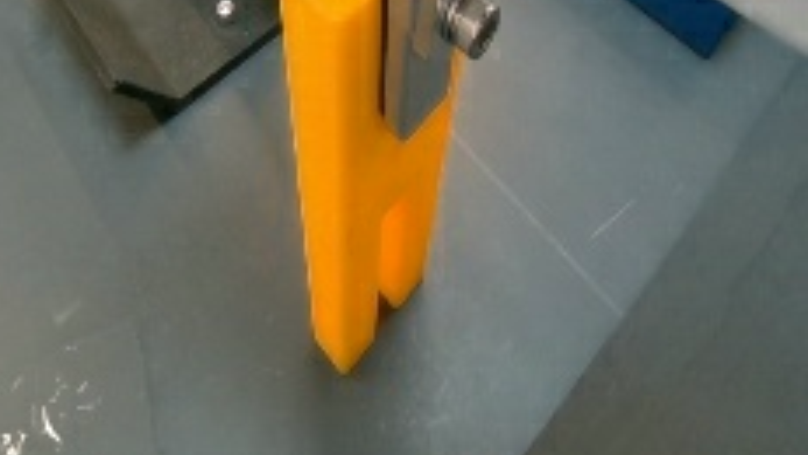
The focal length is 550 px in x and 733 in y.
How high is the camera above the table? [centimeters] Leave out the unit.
22.8
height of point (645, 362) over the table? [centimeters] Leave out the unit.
2.3
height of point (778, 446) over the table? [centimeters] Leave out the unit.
6.2
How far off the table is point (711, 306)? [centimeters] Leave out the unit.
3.2
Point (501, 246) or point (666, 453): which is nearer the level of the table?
point (501, 246)
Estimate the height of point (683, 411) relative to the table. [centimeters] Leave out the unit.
4.0
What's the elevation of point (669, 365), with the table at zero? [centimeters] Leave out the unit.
3.1
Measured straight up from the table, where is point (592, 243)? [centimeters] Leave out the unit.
0.0
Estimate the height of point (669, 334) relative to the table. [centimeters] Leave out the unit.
2.5
